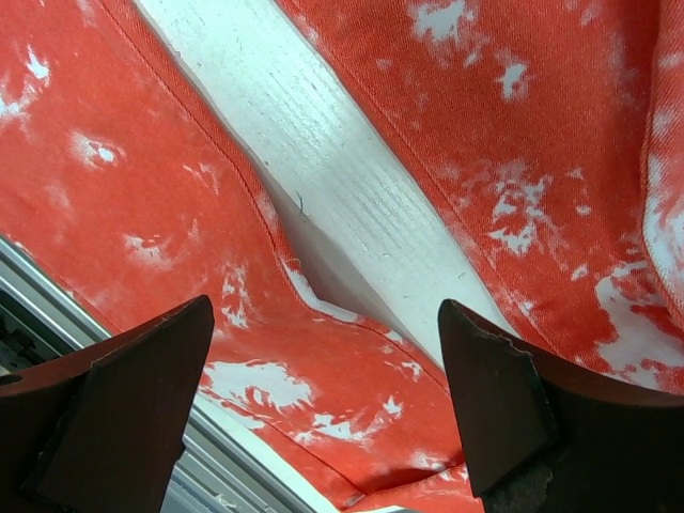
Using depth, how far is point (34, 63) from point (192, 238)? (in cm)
approx. 11.6 centimetres
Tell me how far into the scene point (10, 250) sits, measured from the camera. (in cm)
approx. 28.3 centimetres
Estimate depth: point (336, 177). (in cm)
approx. 20.8 centimetres
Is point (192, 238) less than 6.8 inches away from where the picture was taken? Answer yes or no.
no
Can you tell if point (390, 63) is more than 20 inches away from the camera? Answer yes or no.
no
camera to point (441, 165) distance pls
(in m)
approx. 0.190 metres
